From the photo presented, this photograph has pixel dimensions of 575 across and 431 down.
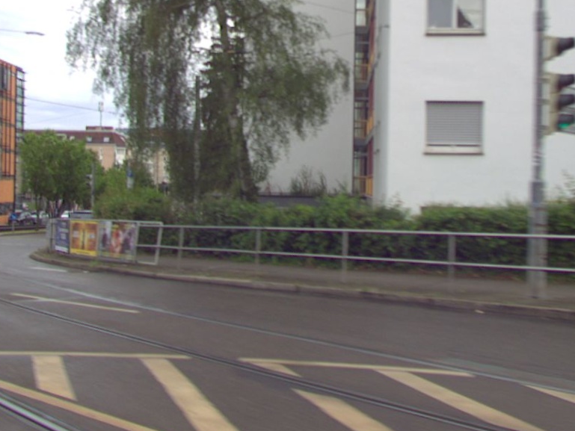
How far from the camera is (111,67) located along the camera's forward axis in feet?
70.1

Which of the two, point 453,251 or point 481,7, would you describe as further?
point 481,7

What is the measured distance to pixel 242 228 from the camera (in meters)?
17.5

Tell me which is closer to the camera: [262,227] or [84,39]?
[262,227]

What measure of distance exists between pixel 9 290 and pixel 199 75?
36.4 feet

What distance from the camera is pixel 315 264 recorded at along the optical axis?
1525 centimetres

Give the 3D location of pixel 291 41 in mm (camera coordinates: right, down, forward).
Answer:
(157, -5320, 23168)

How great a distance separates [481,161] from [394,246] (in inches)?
162

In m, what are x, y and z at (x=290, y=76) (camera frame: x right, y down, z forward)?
(0.09, -3.75, 20.51)

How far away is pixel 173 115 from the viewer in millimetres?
21172

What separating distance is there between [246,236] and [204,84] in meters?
6.20

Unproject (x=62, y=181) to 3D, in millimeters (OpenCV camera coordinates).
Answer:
(-16014, -2399, 52681)

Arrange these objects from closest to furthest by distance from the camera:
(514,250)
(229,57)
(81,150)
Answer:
(514,250)
(229,57)
(81,150)

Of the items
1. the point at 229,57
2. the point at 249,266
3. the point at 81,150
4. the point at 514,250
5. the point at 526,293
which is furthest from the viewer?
the point at 81,150

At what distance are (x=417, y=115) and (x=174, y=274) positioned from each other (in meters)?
6.90

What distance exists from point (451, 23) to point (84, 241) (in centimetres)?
1049

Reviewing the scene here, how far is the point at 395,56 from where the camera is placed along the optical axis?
57.3ft

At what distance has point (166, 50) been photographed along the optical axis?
65.6ft

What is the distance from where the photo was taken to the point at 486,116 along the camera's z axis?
17417 mm

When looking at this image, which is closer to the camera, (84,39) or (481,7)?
(481,7)

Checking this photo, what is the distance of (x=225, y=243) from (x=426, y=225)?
4.42 m

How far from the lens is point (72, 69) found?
21842 mm

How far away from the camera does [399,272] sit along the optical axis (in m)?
13.2
